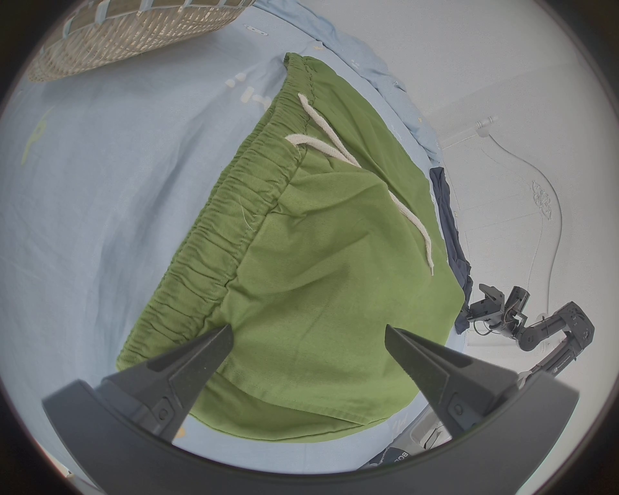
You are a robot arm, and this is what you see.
[request] Between the spot at 279,219 and the spot at 238,395, what's the distance, in centimeters?
[reply] 11.0 cm
[request] What's the z-distance of the spot at 287,121 from the camera, in centimeters?
[reply] 10.4 cm
[request] Judging from the image, how far is the spot at 168,325 from the spot at 349,185, in centimeters?
[reply] 13.4 cm
[request] Compute the depth of the spot at 344,191 in camera coordinates. Give it in centimeters.
[reply] 10.7 cm
